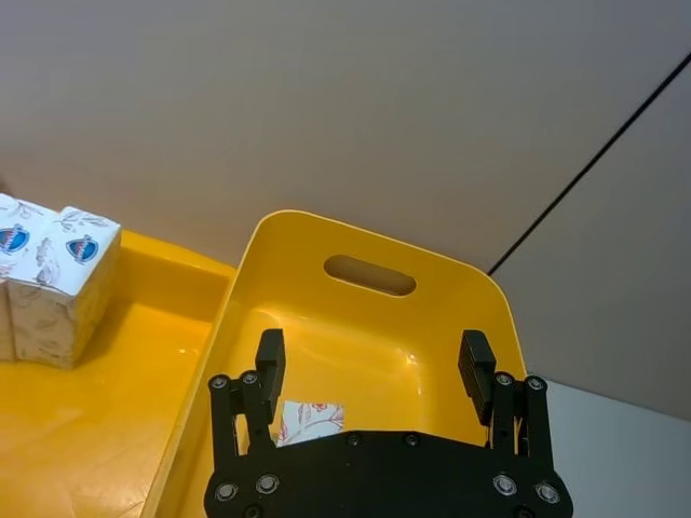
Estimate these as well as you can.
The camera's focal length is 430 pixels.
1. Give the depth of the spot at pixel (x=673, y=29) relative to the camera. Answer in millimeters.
210 millimeters
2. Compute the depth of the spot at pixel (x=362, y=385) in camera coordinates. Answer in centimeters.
37.5 centimeters
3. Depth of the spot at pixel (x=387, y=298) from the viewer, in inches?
14.7 inches
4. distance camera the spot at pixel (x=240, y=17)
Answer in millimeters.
227 millimeters
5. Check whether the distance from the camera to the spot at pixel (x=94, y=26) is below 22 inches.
yes
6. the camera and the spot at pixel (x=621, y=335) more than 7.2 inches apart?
yes
